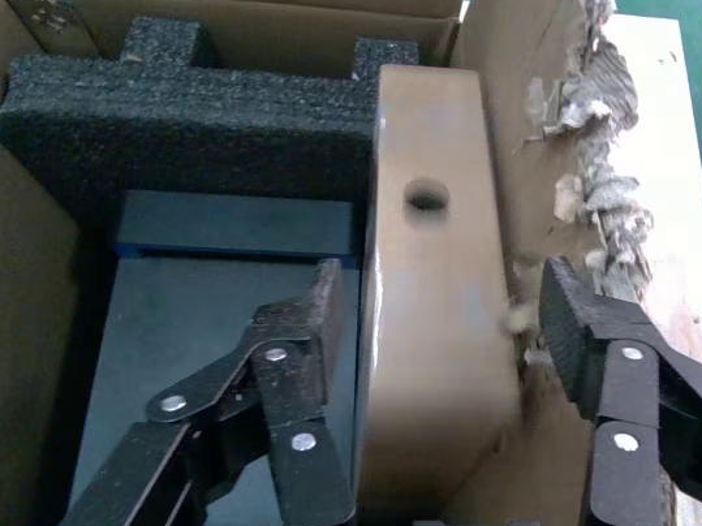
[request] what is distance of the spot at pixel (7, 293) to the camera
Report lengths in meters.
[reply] ~0.371 m.
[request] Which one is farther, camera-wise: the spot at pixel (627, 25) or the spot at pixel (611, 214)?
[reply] The spot at pixel (627, 25).
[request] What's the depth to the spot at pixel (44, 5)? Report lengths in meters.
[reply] ~0.365 m.
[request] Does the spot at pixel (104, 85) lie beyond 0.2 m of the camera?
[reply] Yes.
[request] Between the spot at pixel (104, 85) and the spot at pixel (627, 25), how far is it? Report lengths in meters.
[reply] ~1.089 m.
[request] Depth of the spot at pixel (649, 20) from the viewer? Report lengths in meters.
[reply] ~1.094 m.
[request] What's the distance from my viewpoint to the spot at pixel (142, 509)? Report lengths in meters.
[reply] ~0.085 m.
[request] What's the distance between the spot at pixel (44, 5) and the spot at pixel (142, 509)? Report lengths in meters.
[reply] ~0.373 m.
